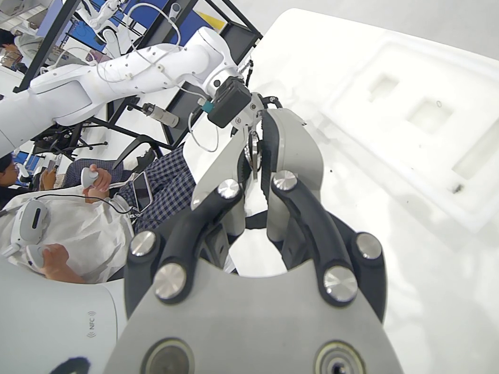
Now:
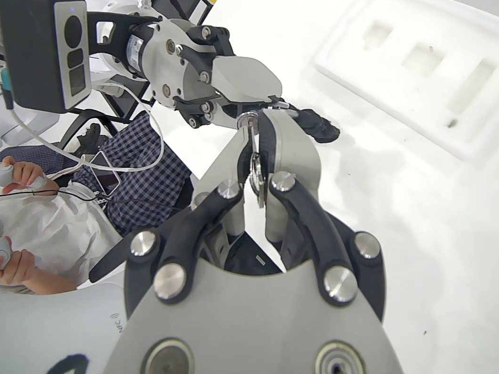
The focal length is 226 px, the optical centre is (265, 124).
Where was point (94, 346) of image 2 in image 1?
[65, 334]
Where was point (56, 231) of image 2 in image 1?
[89, 234]
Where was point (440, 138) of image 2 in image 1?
[441, 204]
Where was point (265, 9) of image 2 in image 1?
[289, 60]
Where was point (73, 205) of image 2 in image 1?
[109, 215]
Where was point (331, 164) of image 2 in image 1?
hidden
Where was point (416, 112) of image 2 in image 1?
[416, 172]
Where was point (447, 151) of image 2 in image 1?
[454, 221]
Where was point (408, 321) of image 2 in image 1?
out of view
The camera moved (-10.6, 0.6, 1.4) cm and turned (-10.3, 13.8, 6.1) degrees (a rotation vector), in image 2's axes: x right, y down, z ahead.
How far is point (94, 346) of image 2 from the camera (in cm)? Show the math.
In image 1: (65, 334)
Lens distortion: too large to triangulate
Depth ≈ 24.6 cm
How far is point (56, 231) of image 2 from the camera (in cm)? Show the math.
In image 1: (89, 234)
Lens distortion: too large to triangulate
Depth ≈ 60.6 cm
